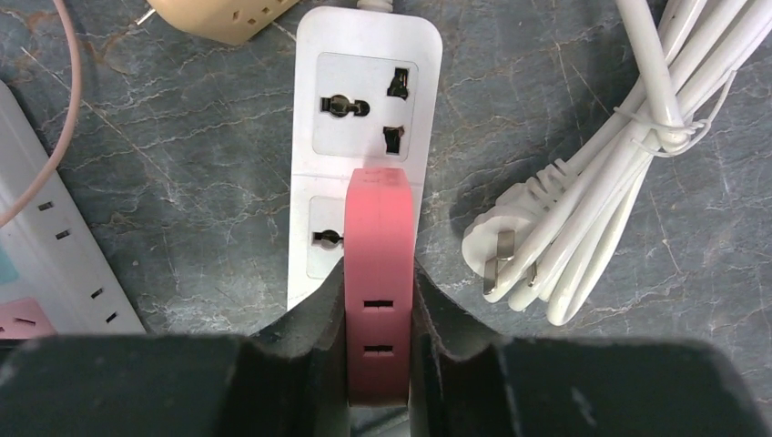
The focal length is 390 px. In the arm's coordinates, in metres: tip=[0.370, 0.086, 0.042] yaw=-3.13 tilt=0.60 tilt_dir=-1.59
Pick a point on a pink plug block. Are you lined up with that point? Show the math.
Pink plug block: pixel (25, 323)
Spot straight below the gripper: (379, 264)
Error right in the picture ≈ -0.145 m
Error up in the picture ≈ -0.028 m
Picture right, in the arm's axes = (cos(yaw), sin(yaw)) = (cos(-3.13), sin(-3.13)) = (-1.000, -0.012)
Picture up, in the arm's axes = (-sin(yaw), cos(yaw)) = (0.012, -1.000)
Move = error right × picture right + error up × picture up = -0.145 × (-1.000, -0.012) + (-0.028) × (0.012, -1.000) = (0.145, 0.030) m
New position = tip + move = (0.370, 0.086) + (0.145, 0.030) = (0.515, 0.116) m
Length of the move = √(0.145² + 0.030²) = 0.148 m
Lined up (within 0.02 m)? 0.148 ≥ 0.02, so no
